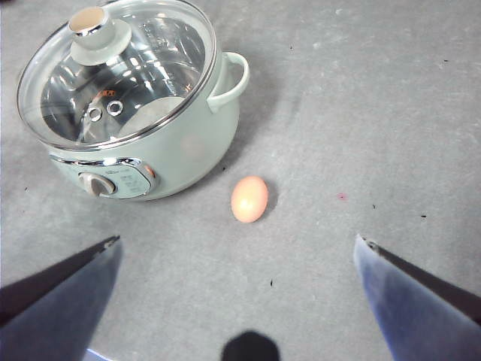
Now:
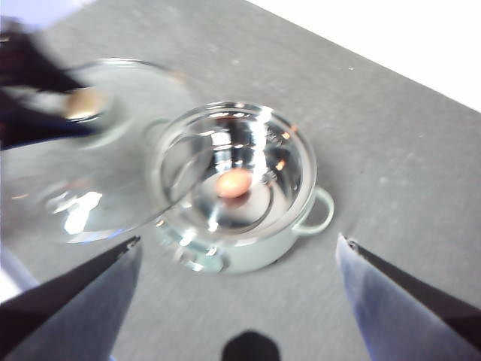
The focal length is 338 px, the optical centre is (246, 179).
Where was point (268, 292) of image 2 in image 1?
[225, 199]
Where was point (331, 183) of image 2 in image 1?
[262, 69]
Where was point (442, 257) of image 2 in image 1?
[405, 91]
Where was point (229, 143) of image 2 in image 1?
[122, 57]
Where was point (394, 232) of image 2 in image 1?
[345, 88]
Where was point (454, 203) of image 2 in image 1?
[400, 36]
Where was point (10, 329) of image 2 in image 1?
on the gripper
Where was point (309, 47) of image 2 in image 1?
out of view
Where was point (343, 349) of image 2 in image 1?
[325, 221]
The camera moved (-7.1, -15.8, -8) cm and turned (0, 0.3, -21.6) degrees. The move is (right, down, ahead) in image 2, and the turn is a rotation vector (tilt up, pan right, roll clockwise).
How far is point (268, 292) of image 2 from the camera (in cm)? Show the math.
Same point in image 1: (225, 199)
Lens distortion: small
With the camera's turn undone = (225, 199) rotated by (0, -0.3, 21.6) degrees = (217, 190)
Disparity in y = 190 - 292 = -102 px
Pixels from centre = 190 - 179 = 11 px
Depth = (focal length * move down - pixels from centre * move ahead) / disparity = (338 * (-15.8) - 11 * (-8)) / (-102) = (-5340.4 - (-88)) / (-102) = -5252.4 / (-102) = 51.5 cm
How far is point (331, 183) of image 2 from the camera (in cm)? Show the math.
Same point in image 1: (262, 69)
Lens distortion: small
With the camera's turn undone = (262, 69) rotated by (0, -0.3, 21.6) degrees = (300, 82)
Disparity in y = 82 - 183 = -101 px
Pixels from centre = 82 - 179 = -97 px
Depth = (focal length * move down - pixels from centre * move ahead) / disparity = (338 * (-15.8) - (-97) * (-8)) / (-101) = (-5340.4 - 776) / (-101) = -6116.4 / (-101) = 60.6 cm
